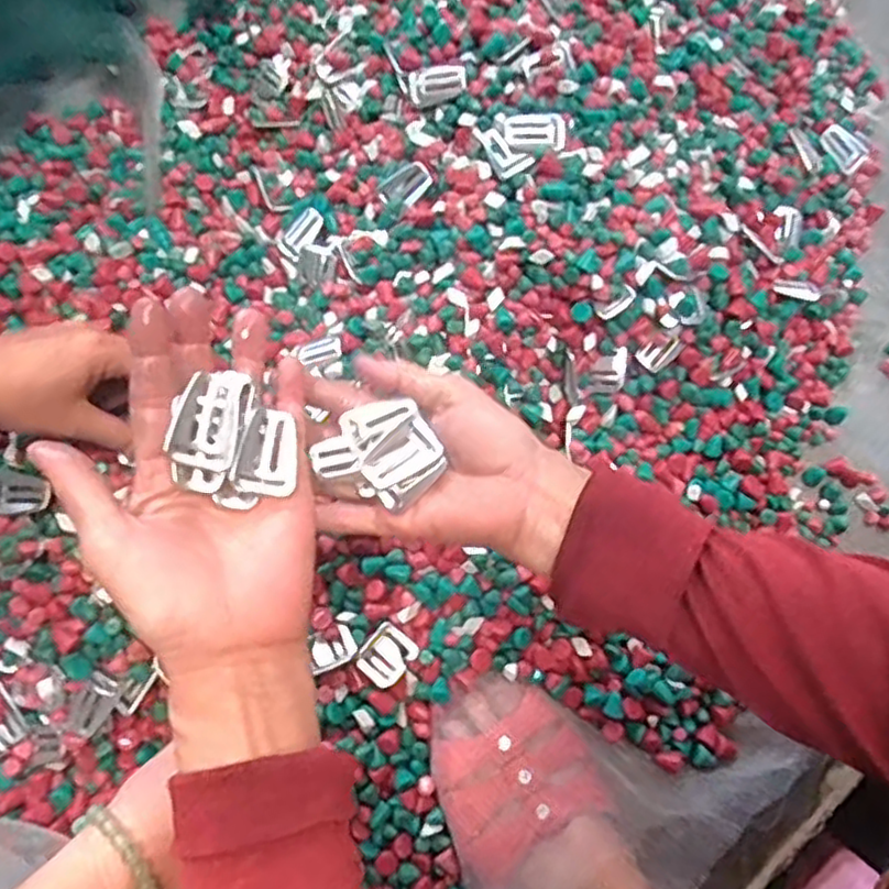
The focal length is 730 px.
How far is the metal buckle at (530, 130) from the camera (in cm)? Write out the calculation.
Endpoints: (501, 133), (566, 132)
True span ≈ 4.3 cm
Span in the image = sqrt((566 - 501)^2 + (133 - 132)^2) = 65 px
Depth = focal length * true span / span in the image = 730 * 4.3 / 65 = 48.3 cm
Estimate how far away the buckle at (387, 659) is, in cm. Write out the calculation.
Endpoints: (406, 634), (368, 679)
True span ≈ 3.8 cm
Span in the image = sqrt((406 - 368)^2 + (679 - 634)^2) = 59 px
Depth = focal length * true span / span in the image = 730 * 3.8 / 59 = 47.0 cm
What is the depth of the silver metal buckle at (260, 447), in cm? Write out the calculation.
Endpoints: (262, 406), (262, 498)
True span ≈ 4.0 cm
Span in the image = 498 - 406 = 92 px
Depth = focal length * true span / span in the image = 730 * 4.0 / 92 = 31.7 cm
